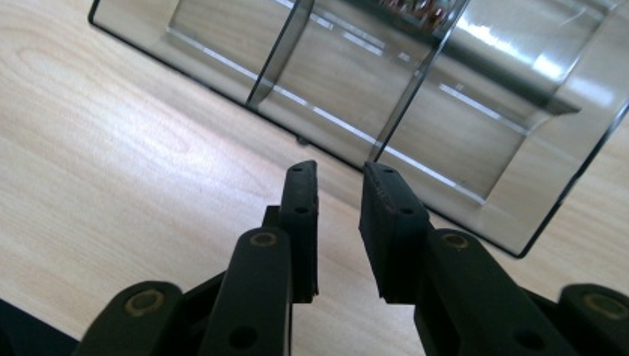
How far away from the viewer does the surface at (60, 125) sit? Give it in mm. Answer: About 174 mm
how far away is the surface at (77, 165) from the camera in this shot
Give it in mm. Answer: About 176 mm
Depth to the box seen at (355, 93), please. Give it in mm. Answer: About 158 mm
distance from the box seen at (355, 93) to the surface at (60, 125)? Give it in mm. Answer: About 158 mm
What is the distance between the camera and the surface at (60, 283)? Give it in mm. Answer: About 187 mm
